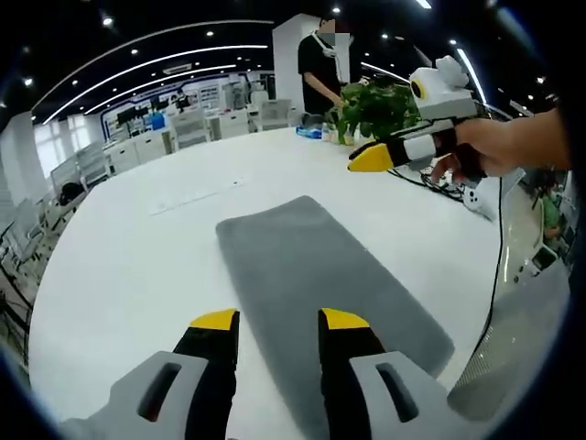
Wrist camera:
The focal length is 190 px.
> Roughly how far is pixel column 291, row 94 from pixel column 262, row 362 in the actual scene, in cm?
388.3 centimeters
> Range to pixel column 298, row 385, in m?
0.144 meters
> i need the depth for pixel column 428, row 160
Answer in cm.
16.3 centimeters
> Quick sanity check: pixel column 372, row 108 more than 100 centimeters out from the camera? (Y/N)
N
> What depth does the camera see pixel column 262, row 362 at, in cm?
16.6 centimeters
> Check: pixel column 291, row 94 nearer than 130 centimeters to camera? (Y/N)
N
